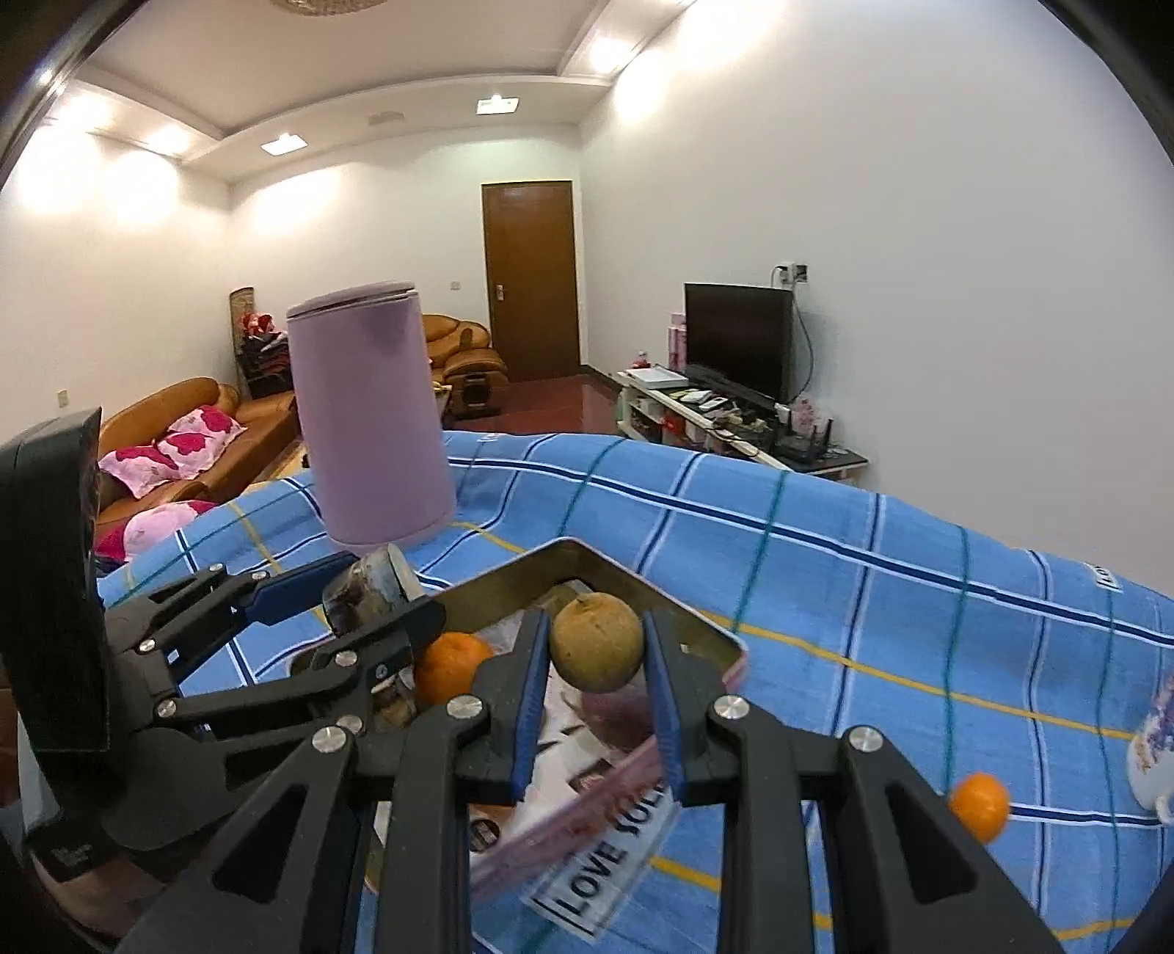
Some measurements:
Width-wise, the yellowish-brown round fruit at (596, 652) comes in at 2.4 centimeters.
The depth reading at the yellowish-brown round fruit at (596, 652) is 10.4 centimeters.
